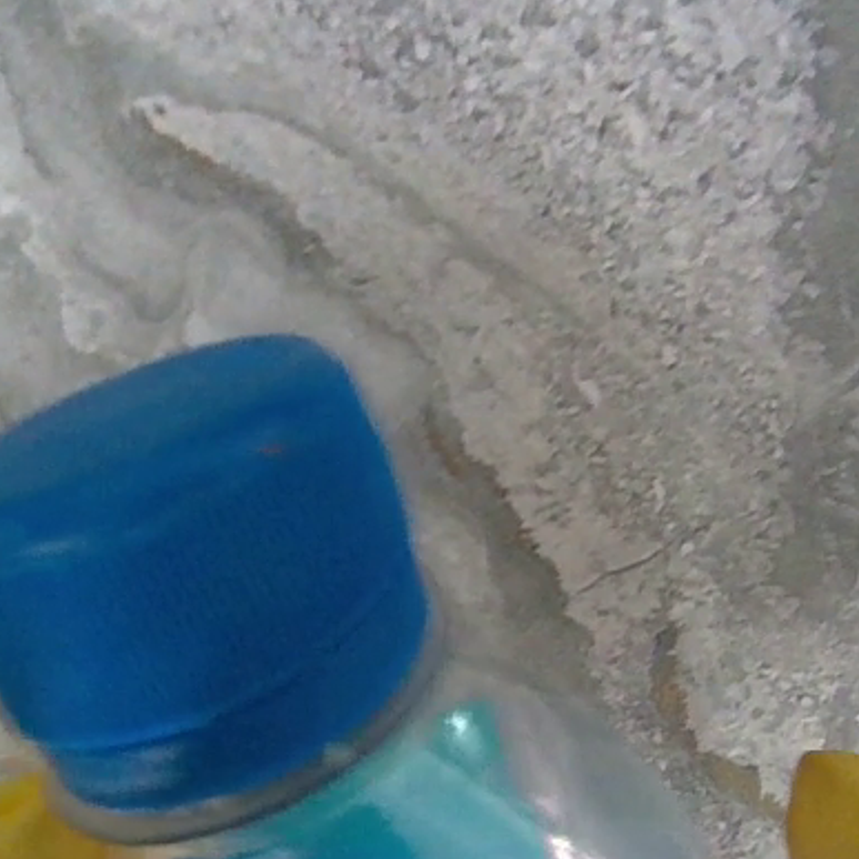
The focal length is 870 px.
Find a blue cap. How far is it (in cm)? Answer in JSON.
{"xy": [167, 564], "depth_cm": 6.4}
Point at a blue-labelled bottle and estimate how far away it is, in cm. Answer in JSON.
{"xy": [276, 593], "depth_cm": 6.8}
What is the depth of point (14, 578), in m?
0.062
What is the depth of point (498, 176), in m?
0.084
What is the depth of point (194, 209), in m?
0.081
